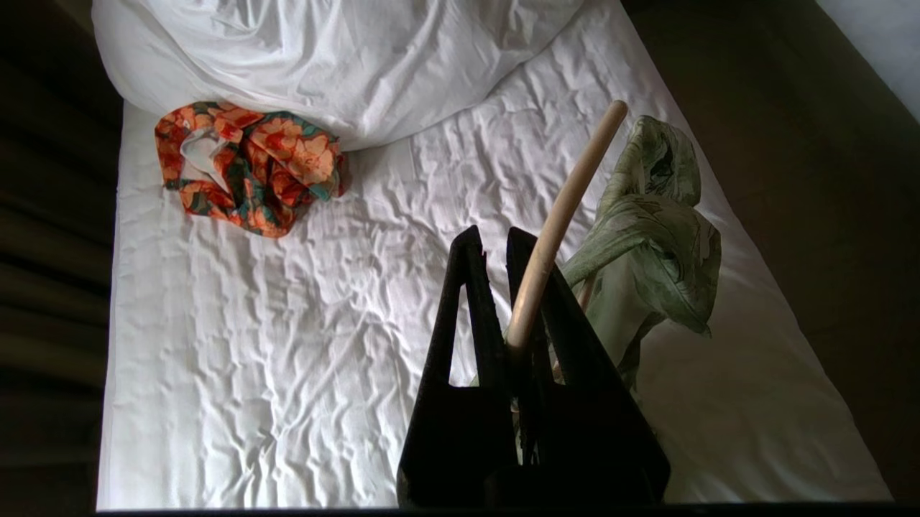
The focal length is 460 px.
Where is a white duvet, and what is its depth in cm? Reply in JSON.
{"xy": [273, 329], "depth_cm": 83.2}
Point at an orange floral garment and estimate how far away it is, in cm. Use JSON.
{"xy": [279, 160], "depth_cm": 84.0}
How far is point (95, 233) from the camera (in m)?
1.55
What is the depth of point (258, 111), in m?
0.89
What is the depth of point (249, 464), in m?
0.76
